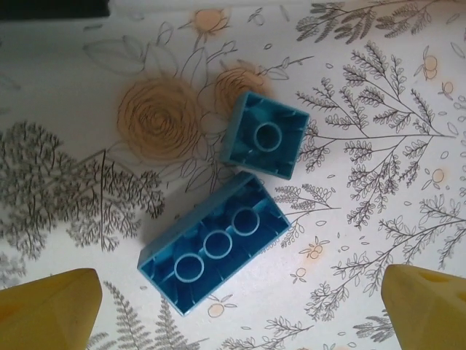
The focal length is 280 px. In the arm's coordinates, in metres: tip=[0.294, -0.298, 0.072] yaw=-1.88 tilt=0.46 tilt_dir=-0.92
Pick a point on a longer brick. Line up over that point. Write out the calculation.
Longer brick: pixel (215, 244)
Going straight down, the gripper lands at: (219, 246)
Gap right in the image: about -0.001 m
Gap up in the image: about 0.000 m
Image right, in the arm's axes = (cos(yaw), sin(yaw)) = (cos(-1.88), sin(-1.88)) = (-0.304, -0.953)
Image up, in the arm's axes = (-sin(yaw), cos(yaw)) = (0.953, -0.304)
Move = gap right * image right + gap up * image up = -0.001 * (-0.304, -0.953) + 0.000 * (0.953, -0.304) = (0.000, 0.001) m
Goal = tip + move = (0.294, -0.298) + (0.000, 0.001) = (0.294, -0.297) m
Length of the move = sqrt(0.000^2 + 0.001^2) = 0.001 m
Lined up before moving (within 0.02 m)? 0.001 < 0.02, so yes
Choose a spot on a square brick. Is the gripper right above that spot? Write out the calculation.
Square brick: pixel (266, 142)
Going straight down, the gripper lands at: (219, 246)
Gap right in the image: about 0.024 m
Gap up in the image: about 0.046 m
Image right, in the arm's axes = (cos(yaw), sin(yaw)) = (cos(-1.88), sin(-1.88)) = (-0.304, -0.953)
Image up, in the arm's axes = (-sin(yaw), cos(yaw)) = (0.953, -0.304)
Move = gap right * image right + gap up * image up = 0.024 * (-0.304, -0.953) + 0.046 * (0.953, -0.304) = (0.037, -0.037) m
Goal = tip + move = (0.294, -0.298) + (0.037, -0.037) = (0.331, -0.335) m
Length of the move = sqrt(0.037^2 + (-0.037)^2) = 0.052 m
Lined up (within 0.02 m)? 0.052 >= 0.02, so no
